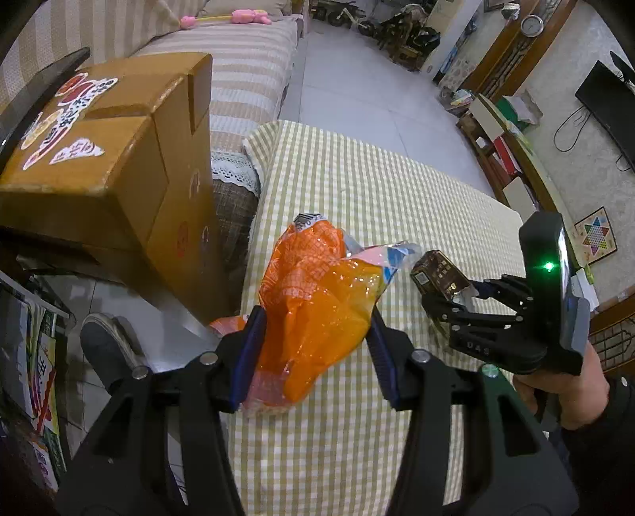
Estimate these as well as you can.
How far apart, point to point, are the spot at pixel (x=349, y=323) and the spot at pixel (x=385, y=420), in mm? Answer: The 3D distance between the spot at pixel (x=349, y=323) and the spot at pixel (x=385, y=420) comes to 144 mm.
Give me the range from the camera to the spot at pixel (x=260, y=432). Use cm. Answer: The spot at pixel (x=260, y=432) lies at roughly 14 cm from the camera.
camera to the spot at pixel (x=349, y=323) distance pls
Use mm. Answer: Measured from the camera, the spot at pixel (x=349, y=323) is 99 mm away.
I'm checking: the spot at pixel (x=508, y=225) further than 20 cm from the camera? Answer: yes
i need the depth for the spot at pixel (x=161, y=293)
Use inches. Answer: The z-distance from the camera to the spot at pixel (x=161, y=293) is 5 in.
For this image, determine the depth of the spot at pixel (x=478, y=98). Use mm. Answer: The spot at pixel (x=478, y=98) sits 1377 mm from the camera.
